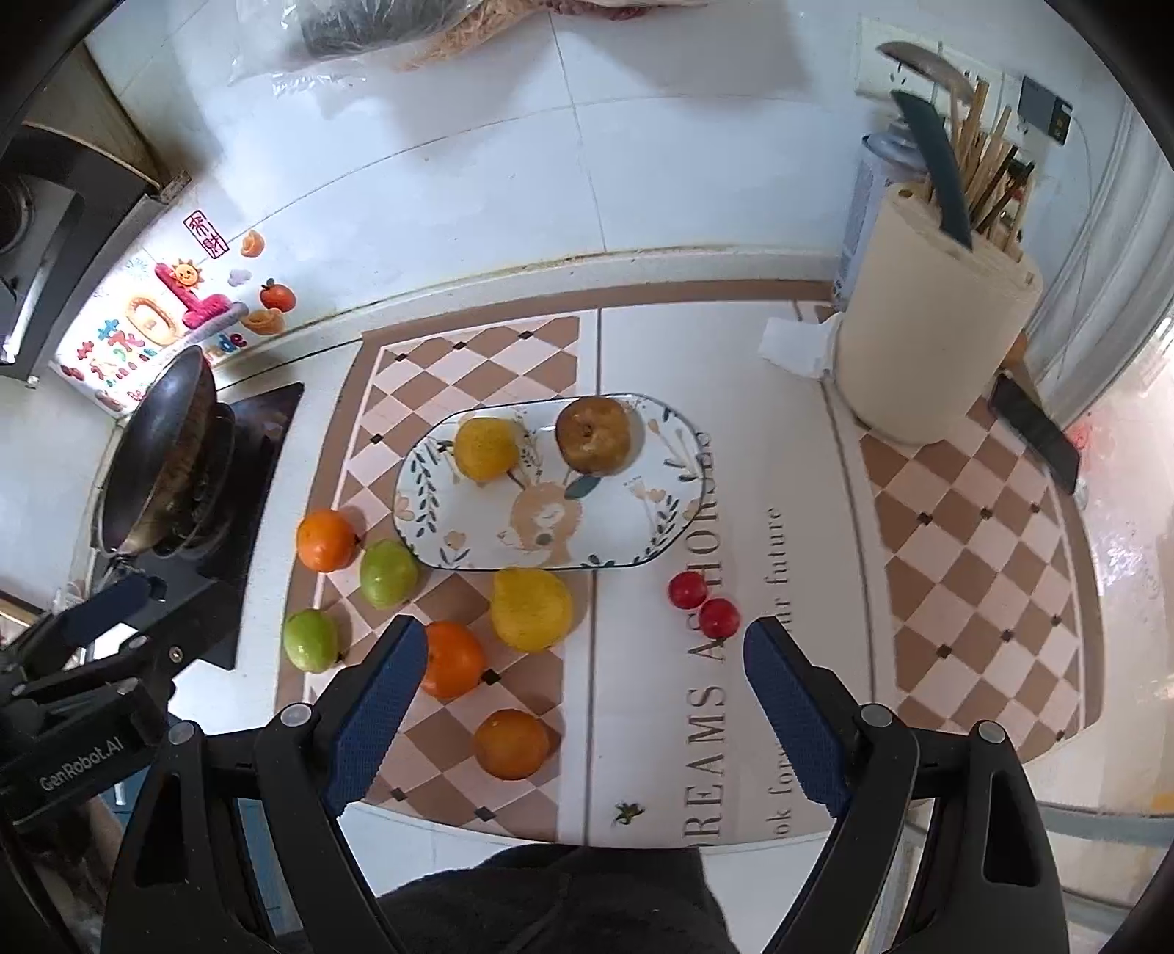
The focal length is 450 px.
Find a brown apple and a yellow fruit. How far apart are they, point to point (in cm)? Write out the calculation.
Brown apple: at (593, 435), depth: about 34.4 cm
Yellow fruit: at (485, 450), depth: about 36.7 cm
Offset across the image: about 8.9 cm
Depth offset = 36.7 - 34.4 = 2.3 cm
Total distance = sqrt(offset across the image^2 + depth offset^2) = sqrt(8.9^2 + 2.3^2) = 9.2 cm
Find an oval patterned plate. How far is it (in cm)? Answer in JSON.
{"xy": [661, 529], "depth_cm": 35.3}
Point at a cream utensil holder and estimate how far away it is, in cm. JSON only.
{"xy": [936, 331], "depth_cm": 23.9}
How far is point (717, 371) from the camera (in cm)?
42.2
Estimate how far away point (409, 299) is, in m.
0.505
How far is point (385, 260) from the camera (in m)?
0.454
